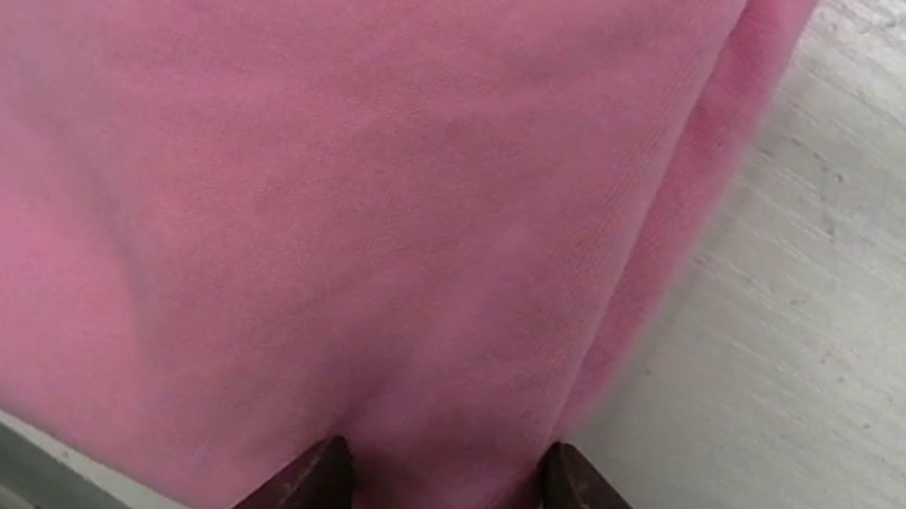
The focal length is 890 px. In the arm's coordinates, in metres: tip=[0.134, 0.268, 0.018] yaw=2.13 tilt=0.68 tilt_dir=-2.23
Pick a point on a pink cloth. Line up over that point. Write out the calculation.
Pink cloth: pixel (226, 140)
Going straight down, the gripper lands at: (443, 467)
Error right in the image ~ -0.027 m
Error up in the image ~ 0.053 m
Image right, in the arm's axes = (cos(yaw), sin(yaw)) = (cos(2.13), sin(2.13)) = (-0.531, 0.848)
Image up, in the arm's axes = (-sin(yaw), cos(yaw)) = (-0.848, -0.531)
Move = error right * image right + error up * image up = -0.027 * (-0.531, 0.848) + 0.053 * (-0.848, -0.531) = (-0.031, -0.051) m
Goal = tip + move = (0.134, 0.268) + (-0.031, -0.051) = (0.103, 0.217) m
Distance to move = sqrt((-0.031)**2 + (-0.051)**2) = 0.060 m
Lined up to begin with (within 0.02 m)? 0.060 >= 0.02, so no
